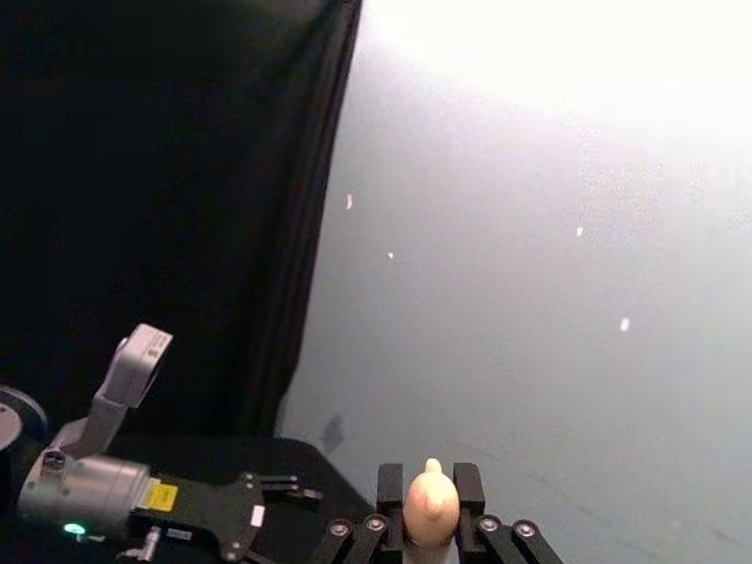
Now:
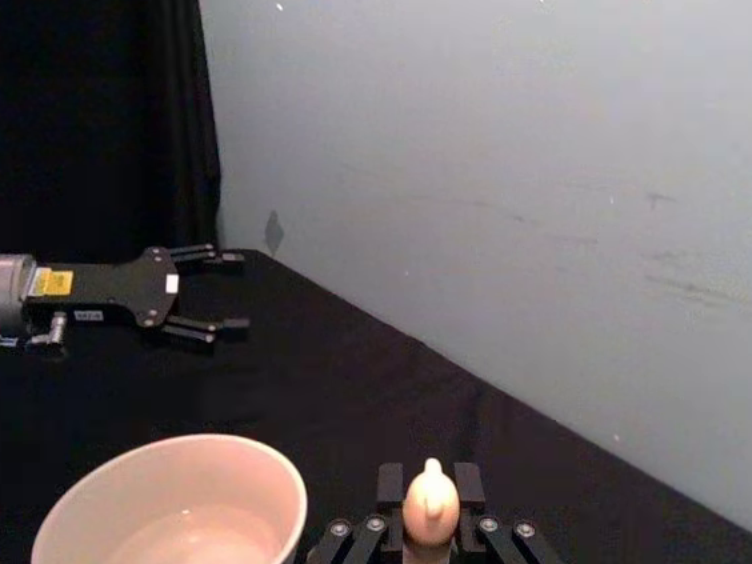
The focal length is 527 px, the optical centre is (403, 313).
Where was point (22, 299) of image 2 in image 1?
[130, 509]
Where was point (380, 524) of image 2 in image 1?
on the gripper
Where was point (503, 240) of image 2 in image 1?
[561, 523]
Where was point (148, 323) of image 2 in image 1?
[230, 556]
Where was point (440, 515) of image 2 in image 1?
moved
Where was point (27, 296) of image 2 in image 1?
[135, 507]
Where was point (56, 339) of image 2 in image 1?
[147, 557]
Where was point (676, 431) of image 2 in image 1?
out of view
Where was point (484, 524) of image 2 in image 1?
on the gripper
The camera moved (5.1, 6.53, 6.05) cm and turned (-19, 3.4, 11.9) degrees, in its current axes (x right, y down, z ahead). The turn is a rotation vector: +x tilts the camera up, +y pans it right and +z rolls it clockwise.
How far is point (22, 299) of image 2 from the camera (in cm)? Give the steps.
Match in image 1: (130, 509)
Lens distortion: small
With the camera's turn undone = (130, 509) rotated by (19, -3.4, -11.9) degrees = (140, 381)
Shift in x = 140 - 22 = 118 px
Pixels from centre = 140 - 403 = -263 px
Depth = (focal length * move right - pixels from centre * move ahead) / shift = (527 * 5.1 - (-263) * 6.05) / 118 = (2687.7 - (-1591.15)) / 118 = 4278.85 / 118 = 36.3 cm
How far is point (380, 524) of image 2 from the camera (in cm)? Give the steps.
Match in image 1: it moves with the camera, so can't triangulate
Estimated depth: about 13.6 cm
